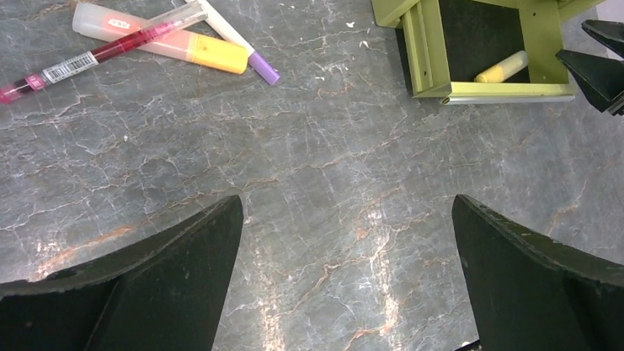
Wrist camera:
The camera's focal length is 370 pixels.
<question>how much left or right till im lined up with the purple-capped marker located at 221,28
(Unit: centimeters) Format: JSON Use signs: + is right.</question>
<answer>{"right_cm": -10.5}</answer>
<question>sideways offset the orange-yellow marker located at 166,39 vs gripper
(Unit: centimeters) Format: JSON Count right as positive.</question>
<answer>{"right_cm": -13.4}</answer>
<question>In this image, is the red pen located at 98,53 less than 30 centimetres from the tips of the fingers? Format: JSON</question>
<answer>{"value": true}</answer>
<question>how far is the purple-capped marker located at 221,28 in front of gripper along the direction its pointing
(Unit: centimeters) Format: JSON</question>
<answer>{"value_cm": 19.5}</answer>
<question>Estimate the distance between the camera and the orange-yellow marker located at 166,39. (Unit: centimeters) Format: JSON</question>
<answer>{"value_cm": 26.7}</answer>
